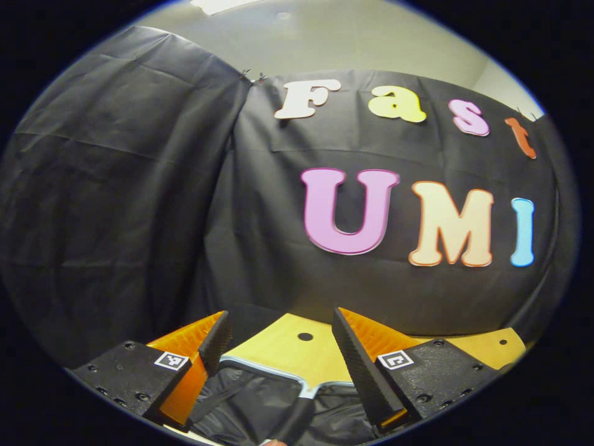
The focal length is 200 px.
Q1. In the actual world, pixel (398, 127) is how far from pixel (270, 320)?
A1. Roughly 101.6 cm

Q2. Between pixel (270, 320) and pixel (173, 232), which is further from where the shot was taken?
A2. Pixel (270, 320)

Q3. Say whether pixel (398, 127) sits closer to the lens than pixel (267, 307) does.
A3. Yes

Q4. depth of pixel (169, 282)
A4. Roughly 63.9 cm

